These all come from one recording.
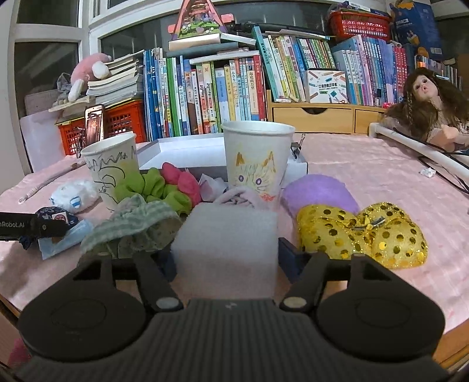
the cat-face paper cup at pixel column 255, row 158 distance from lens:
19.5cm
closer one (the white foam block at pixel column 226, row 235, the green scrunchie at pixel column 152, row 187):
the white foam block
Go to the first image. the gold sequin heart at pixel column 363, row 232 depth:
13.6cm
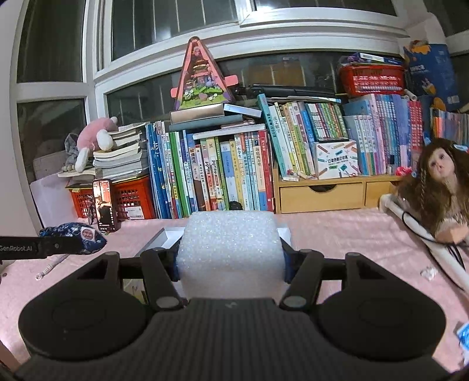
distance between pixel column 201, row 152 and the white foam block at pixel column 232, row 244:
53.0cm
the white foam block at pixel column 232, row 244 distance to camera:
10.6cm
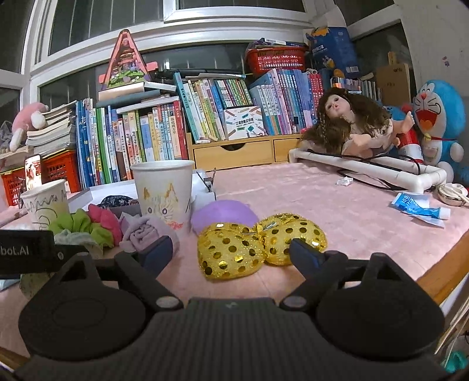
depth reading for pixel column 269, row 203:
33.7cm
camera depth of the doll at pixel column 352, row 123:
43.3cm
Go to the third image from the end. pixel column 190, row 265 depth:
10.3cm
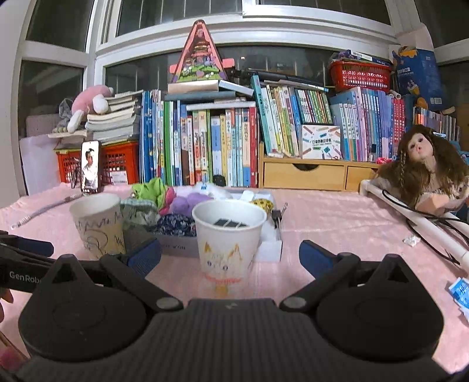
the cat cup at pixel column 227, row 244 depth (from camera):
19.9cm
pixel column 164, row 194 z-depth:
38.8cm
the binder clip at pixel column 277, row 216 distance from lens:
34.6cm
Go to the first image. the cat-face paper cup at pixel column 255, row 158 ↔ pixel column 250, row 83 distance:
47.0cm
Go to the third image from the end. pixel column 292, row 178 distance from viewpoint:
56.8cm
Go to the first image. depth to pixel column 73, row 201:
23.8cm
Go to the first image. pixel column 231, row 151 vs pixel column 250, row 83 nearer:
pixel column 231, row 151
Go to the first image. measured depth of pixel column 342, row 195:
19.6cm
